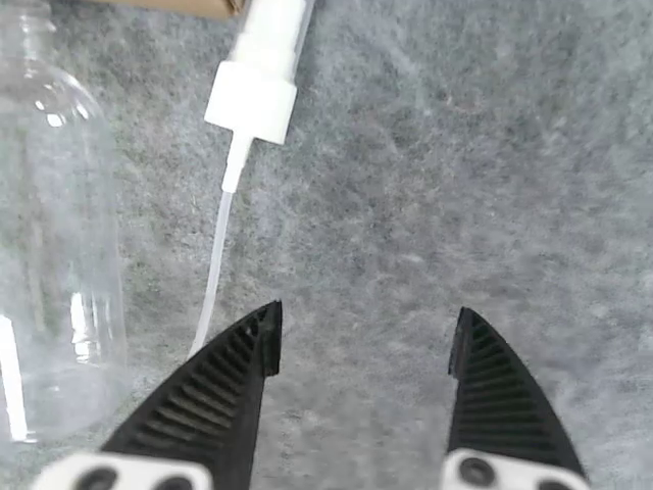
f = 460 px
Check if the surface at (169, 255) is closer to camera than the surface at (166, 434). No
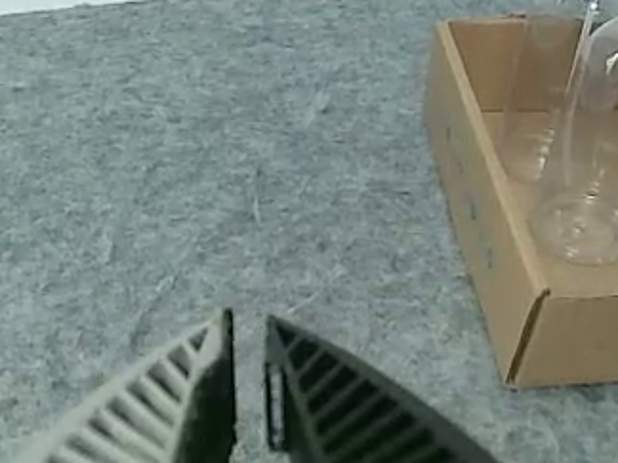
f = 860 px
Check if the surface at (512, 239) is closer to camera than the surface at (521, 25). Yes
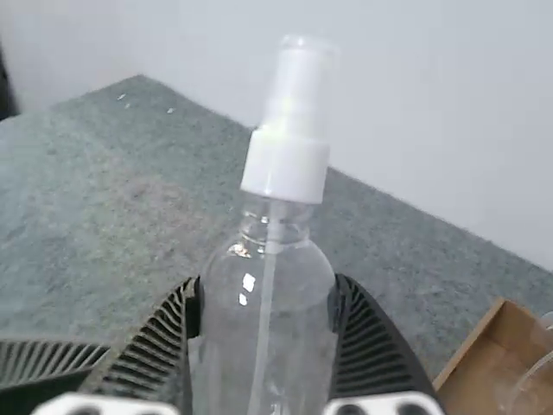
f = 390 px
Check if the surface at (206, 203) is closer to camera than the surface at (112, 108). Yes
